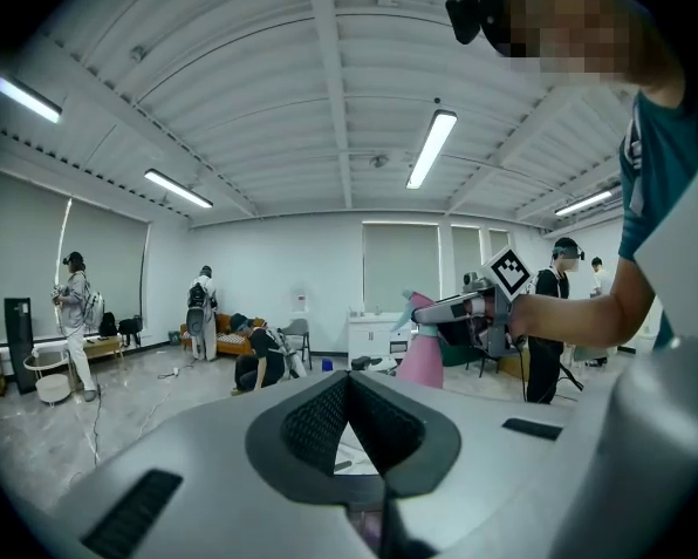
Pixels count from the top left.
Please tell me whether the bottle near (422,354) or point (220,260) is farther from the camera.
point (220,260)
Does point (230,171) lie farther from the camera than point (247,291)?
No.
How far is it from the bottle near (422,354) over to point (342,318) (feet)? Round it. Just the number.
10
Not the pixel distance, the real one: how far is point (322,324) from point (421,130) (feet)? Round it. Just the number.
11
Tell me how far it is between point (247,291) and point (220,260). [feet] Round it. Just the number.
3
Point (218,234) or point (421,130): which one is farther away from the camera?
point (218,234)
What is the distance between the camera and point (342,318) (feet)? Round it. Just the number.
11
